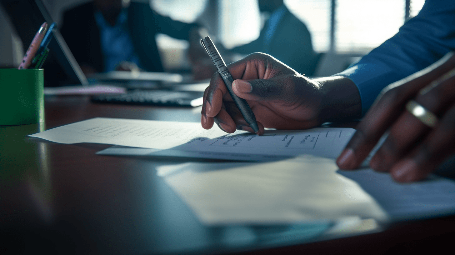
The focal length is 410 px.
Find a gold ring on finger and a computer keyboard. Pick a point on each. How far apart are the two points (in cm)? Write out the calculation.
Gold ring on finger: at (422, 114), depth: about 30.6 cm
Computer keyboard: at (153, 98), depth: about 70.7 cm
Offset across the image: about 27.4 cm
Depth offset = 70.7 - 30.6 = 40.1 cm
Total distance = sqrt(offset across the image^2 + depth offset^2) = sqrt(27.4^2 + 40.1^2) = 48.6 cm
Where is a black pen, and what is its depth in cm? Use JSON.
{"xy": [229, 82], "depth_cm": 44.9}
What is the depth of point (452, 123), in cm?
29.1
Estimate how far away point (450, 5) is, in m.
0.538
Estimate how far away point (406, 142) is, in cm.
30.6
